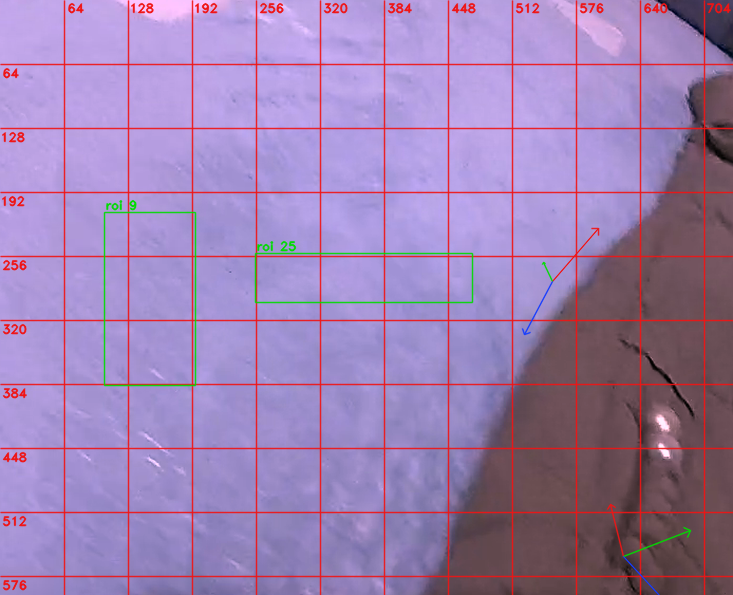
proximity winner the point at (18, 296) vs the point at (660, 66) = point at (18, 296)
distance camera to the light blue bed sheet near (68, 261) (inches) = 5.5
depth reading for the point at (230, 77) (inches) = 8.3
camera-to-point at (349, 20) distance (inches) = 10.4
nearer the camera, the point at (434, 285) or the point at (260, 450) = point at (260, 450)
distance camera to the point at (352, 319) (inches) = 6.4
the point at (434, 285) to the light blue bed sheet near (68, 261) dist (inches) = 3.8
